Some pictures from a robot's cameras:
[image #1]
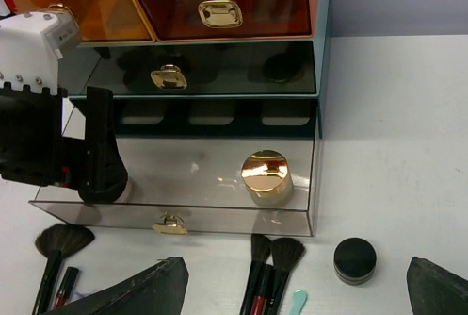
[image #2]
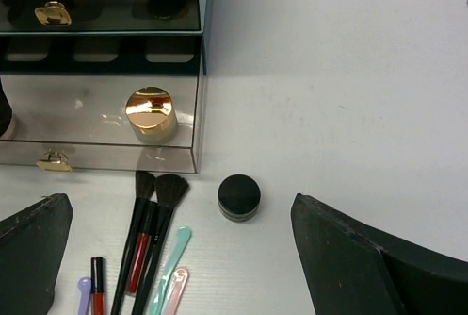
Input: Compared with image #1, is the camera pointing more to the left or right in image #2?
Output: right
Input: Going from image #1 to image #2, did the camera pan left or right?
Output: right
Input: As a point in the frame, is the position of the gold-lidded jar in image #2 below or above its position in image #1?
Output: above
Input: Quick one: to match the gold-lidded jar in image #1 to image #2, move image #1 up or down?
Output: up
